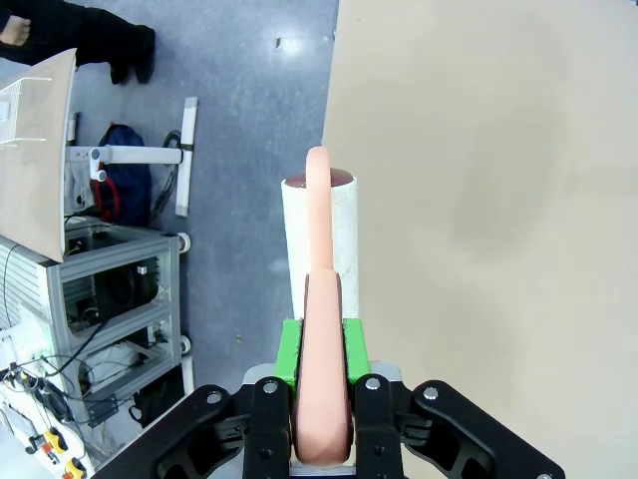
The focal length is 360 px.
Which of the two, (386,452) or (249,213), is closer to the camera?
(386,452)

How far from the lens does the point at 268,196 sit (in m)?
1.338

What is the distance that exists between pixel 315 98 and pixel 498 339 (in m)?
1.104

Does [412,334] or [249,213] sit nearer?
[412,334]

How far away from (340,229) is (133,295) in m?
1.427

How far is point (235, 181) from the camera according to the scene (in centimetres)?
137.4

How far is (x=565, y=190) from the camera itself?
0.279 metres

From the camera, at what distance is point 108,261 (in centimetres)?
107.7

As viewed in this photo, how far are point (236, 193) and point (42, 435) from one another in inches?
50.60

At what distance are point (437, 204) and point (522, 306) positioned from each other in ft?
0.435

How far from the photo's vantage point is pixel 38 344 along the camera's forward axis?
0.892 metres

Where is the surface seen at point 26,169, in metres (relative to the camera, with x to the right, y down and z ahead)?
(-0.892, -0.233, 0.833)

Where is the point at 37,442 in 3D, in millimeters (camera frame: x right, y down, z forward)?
(-1082, 760, 933)

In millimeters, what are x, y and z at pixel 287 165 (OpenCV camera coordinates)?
(-111, -292, 1296)

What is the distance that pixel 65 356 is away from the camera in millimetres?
926

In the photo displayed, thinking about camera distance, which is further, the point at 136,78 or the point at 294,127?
the point at 136,78

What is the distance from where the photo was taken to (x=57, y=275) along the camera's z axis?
0.885 m

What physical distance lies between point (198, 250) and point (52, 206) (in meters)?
0.721

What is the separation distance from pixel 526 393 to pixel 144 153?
1317 millimetres

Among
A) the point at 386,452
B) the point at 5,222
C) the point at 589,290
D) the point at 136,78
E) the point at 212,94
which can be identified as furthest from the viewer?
the point at 136,78

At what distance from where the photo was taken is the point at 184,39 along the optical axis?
1.358 metres

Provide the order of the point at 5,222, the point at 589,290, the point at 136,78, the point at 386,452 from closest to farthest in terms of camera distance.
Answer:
the point at 386,452 < the point at 589,290 < the point at 5,222 < the point at 136,78

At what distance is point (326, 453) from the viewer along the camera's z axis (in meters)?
0.094
